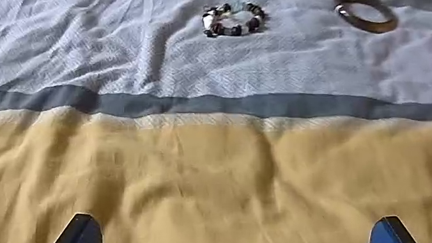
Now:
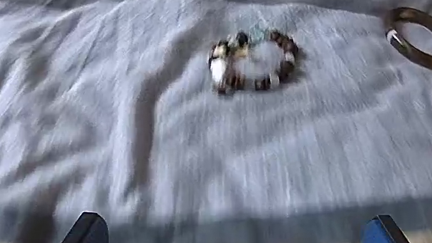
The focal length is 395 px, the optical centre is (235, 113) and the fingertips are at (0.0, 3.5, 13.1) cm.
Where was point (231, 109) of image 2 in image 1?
[214, 44]
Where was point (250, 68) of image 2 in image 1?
[230, 23]
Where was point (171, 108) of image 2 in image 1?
[176, 42]
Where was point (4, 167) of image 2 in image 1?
[67, 70]
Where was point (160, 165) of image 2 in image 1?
[167, 71]
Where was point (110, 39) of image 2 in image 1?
[138, 7]
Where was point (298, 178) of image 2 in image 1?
[254, 80]
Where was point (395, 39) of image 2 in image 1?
[343, 12]
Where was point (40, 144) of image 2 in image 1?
[91, 59]
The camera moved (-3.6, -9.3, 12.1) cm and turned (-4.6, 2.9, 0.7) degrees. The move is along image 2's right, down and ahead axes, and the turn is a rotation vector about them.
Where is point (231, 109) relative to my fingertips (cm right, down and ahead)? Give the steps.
Match in image 1: (214, 44)
Lens distortion: small
With the camera's turn undone = (214, 44) rotated by (4.6, -2.9, -0.7) degrees = (192, 11)
Shift in y = 11 − 109 = -98 px
Pixels from centre = 11 − 113 = -102 px
Depth = (focal length × move down − pixels from centre × move ahead) ÷ shift = (395 × (-9.3) − (-102) × 12.1) ÷ (-98) = (-3673.5 − (-1234.2)) ÷ (-98) = -2439.3 ÷ (-98) = 24.9 cm
Right of the camera = (x − centre x) × depth ÷ focal length = (231 − 235) × 24.9 ÷ 395 = -0.3 cm
Down from the camera = (y − centre y) × depth ÷ focal length = (109 − 113) × 24.9 ÷ 395 = -0.3 cm
From the fingertips = (right, down, depth) − fingertips = (-0.3, -0.3, 24.9) − (0.0, 3.5, 13.1) = (-0.3, -3.8, 11.8) cm
Would closing now pinch that exact spot? no
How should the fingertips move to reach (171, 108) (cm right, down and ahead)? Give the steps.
Match in image 1: (176, 42)
Lens distortion: small
With the camera's turn undone = (176, 42) rotated by (4.6, -2.9, -0.7) degrees = (153, 9)
Shift in y = 9 − 108 = -99 px
Pixels from centre = 9 − 113 = -104 px
Depth = (focal length × move down − pixels from centre × move ahead) ÷ shift = (395 × (-9.3) − (-104) × 12.1) ÷ (-99) = (-3673.5 − (-1258.4)) ÷ (-99) = -2415.1 ÷ (-99) = 24.4 cm
Right of the camera = (x − centre x) × depth ÷ focal length = (171 − 235) × 24.4 ÷ 395 = -4.0 cm
Down from the camera = (y − centre y) × depth ÷ focal length = (108 − 113) × 24.4 ÷ 395 = -0.3 cm
From the fingertips = (right, down, depth) − fingertips = (-4.0, -0.3, 24.4) − (0.0, 3.5, 13.1) = (-4.0, -3.8, 11.3) cm
Would closing now pinch that exact spot? no
